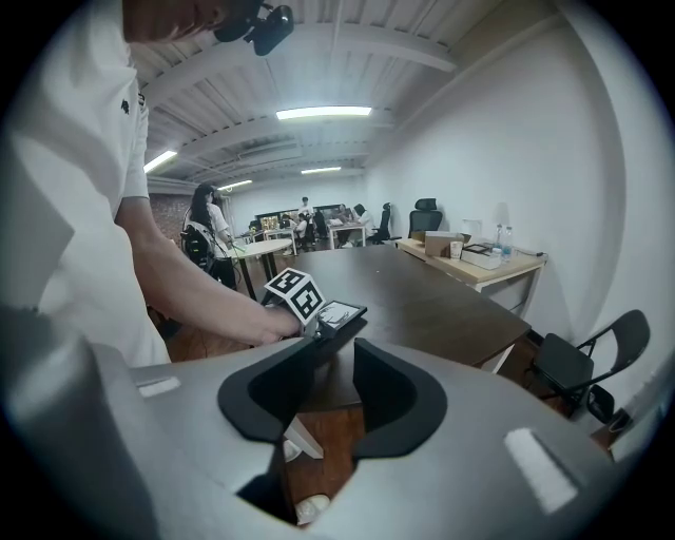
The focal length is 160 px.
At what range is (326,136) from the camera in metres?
2.964

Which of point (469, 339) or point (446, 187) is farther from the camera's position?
point (446, 187)

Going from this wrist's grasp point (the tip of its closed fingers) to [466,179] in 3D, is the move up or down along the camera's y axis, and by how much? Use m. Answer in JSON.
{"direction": "up", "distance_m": 0.955}

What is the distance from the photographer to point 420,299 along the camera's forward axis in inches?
20.35

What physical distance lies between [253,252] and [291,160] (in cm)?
361.8

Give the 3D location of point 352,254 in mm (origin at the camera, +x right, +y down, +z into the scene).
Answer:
(103, -78, 1117)

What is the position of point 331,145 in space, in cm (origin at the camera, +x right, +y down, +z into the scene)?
(-16.2, -306.0, 349.4)

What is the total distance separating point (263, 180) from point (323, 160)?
1870 millimetres

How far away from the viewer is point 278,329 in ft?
0.779

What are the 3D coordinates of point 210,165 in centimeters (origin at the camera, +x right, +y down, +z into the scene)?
(-308.4, -243.6, 287.3)

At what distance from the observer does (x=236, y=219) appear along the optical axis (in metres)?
4.462

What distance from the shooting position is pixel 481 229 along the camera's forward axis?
1007mm

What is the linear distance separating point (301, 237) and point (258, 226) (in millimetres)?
1754

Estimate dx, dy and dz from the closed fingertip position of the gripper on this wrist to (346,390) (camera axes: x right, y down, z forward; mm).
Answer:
(23, 184, 151)

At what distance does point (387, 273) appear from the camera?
754mm

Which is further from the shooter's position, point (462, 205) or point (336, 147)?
point (336, 147)

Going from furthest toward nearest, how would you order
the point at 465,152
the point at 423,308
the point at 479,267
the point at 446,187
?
the point at 446,187, the point at 465,152, the point at 479,267, the point at 423,308

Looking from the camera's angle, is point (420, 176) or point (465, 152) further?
point (420, 176)

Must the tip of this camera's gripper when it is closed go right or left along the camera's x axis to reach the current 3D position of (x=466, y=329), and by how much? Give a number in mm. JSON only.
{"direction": "right", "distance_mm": 352}

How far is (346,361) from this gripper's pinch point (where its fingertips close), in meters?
0.270

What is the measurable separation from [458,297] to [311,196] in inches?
188.13

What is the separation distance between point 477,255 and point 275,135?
371.2 cm

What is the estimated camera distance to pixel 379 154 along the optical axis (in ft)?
10.314

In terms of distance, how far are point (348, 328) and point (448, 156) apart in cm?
215.1

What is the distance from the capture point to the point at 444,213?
1765 millimetres

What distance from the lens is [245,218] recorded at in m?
4.497

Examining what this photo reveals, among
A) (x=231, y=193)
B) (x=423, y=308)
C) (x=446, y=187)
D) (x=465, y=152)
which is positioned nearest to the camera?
(x=423, y=308)
